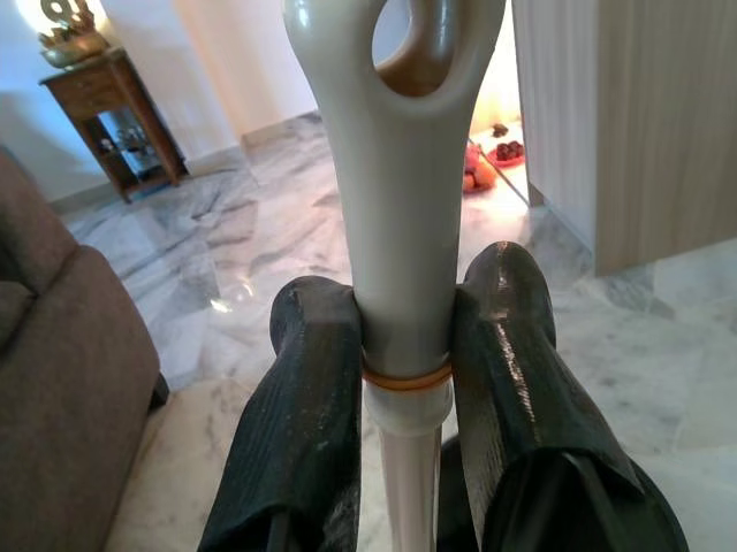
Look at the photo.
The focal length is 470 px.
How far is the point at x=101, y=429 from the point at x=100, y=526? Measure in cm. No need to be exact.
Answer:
17
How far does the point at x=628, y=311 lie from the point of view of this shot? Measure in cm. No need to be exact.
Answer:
103
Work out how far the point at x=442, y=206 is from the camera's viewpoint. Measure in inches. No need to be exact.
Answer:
3
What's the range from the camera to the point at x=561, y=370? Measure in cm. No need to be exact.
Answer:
7
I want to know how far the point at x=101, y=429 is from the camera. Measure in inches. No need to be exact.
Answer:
35
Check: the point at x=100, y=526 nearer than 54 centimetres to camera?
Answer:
No
